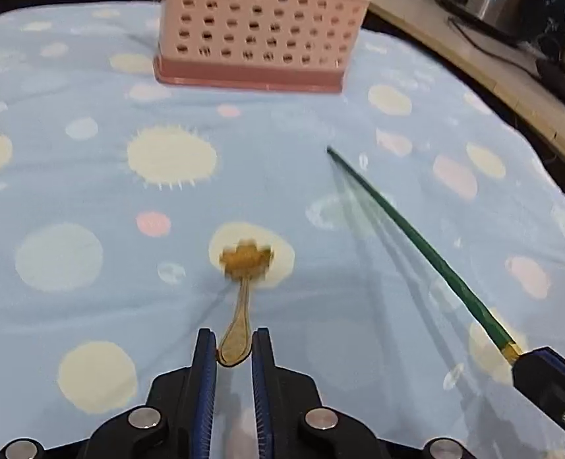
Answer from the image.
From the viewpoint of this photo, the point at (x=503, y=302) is 25.2 cm away.
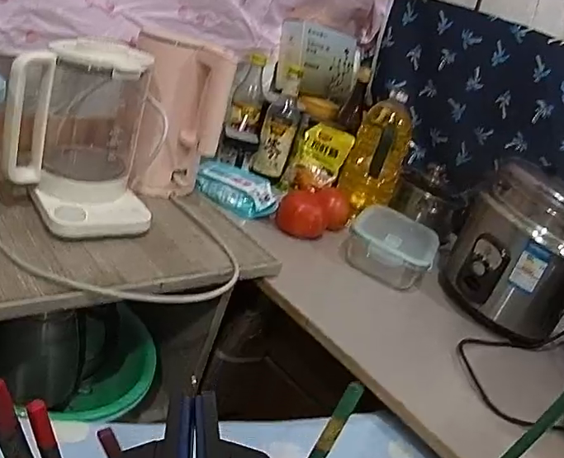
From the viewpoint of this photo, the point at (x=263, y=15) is 102.2 cm away.
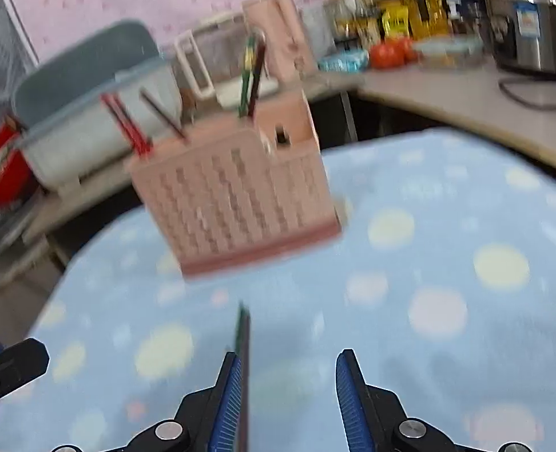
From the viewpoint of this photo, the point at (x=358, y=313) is 27.6 cm away.
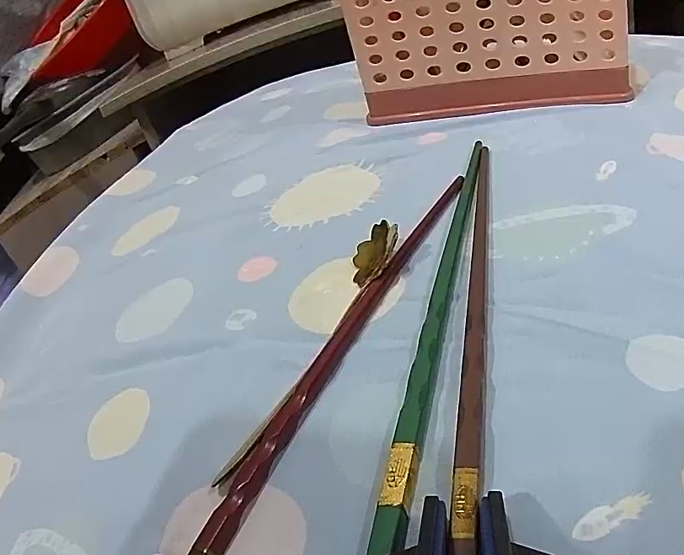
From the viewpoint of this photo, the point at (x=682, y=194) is 19.7 cm away.
